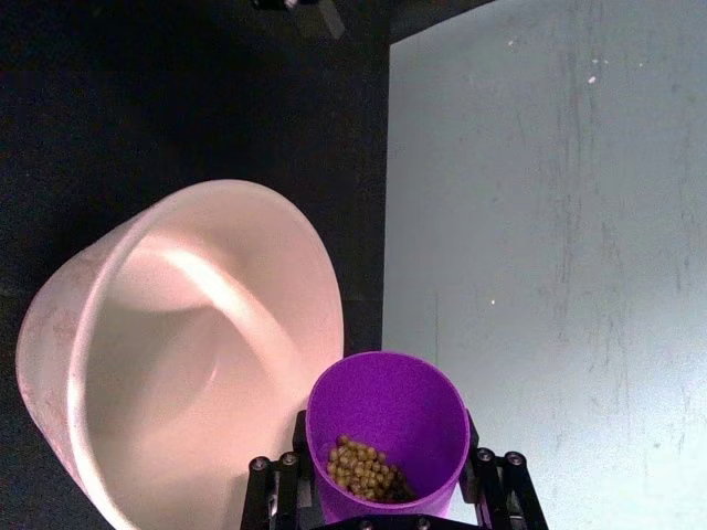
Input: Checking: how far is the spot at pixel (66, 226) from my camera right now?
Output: 0.184m
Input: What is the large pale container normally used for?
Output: Holding things
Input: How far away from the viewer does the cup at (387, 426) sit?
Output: 0.167m
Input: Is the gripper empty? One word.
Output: No
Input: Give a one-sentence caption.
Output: A black gripper holds a purple cup of small, round, yellow-brown pieces beside a large pale container.
